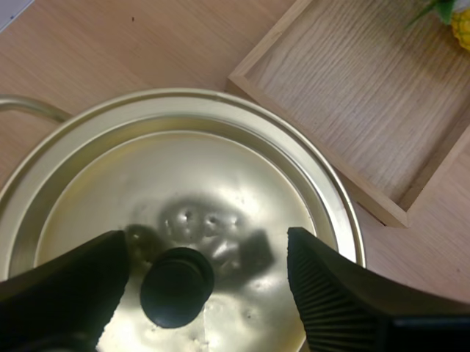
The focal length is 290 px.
Input: Exceeds 5 cm in width: the black knob at column 177, row 287? Reply YES or NO.
Output: NO.
